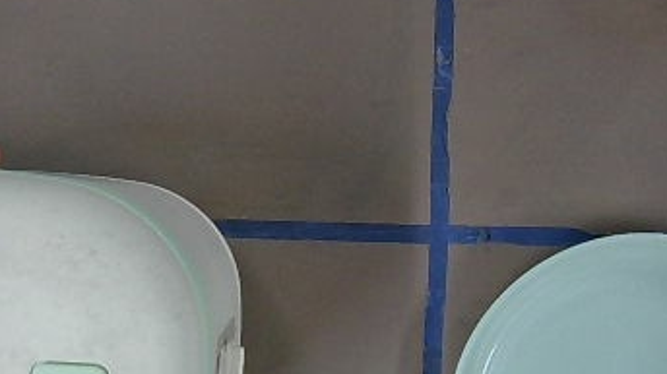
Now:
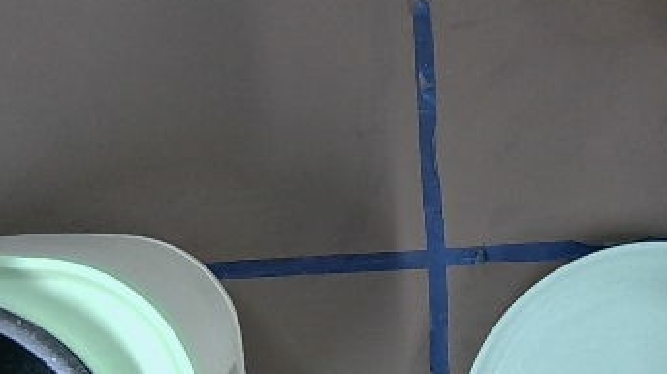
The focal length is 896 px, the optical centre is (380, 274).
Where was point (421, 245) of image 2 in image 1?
[425, 219]
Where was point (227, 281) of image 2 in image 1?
[230, 239]
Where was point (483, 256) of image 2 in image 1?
[485, 236]
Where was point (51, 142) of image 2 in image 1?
[64, 86]
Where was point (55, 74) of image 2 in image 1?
[75, 18]
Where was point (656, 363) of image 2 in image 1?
[647, 355]
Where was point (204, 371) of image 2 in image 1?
[209, 311]
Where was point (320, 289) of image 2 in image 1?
[321, 256]
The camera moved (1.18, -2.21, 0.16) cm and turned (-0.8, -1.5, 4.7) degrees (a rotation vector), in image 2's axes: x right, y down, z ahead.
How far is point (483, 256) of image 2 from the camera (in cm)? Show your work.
Same point in image 1: (485, 236)
Lens distortion: small
With the camera's turn undone = (485, 236) rotated by (0.8, 1.5, -4.7) degrees = (505, 214)
Disparity in y = 214 − 256 = -42 px
Pixels from centre = 214 − 274 = -60 px
Depth = (focal length × move down − pixels from centre × move ahead) / disparity = (896 × (-2.21) − (-60) × 0.16) / (-42) = (-1980.16 − (-9.6)) / (-42) = -1970.56 / (-42) = 46.9 cm
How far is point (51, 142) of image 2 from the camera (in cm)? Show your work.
Same point in image 1: (64, 86)
Lens distortion: small
With the camera's turn undone = (64, 86) rotated by (0.8, 1.5, -4.7) degrees = (75, 100)
Disparity in y = 100 − 142 = -42 px
Pixels from centre = 100 − 274 = -174 px
Depth = (focal length × move down − pixels from centre × move ahead) / disparity = (896 × (-2.21) − (-174) × 0.16) / (-42) = (-1980.16 − (-27.84)) / (-42) = -1952.32 / (-42) = 46.5 cm
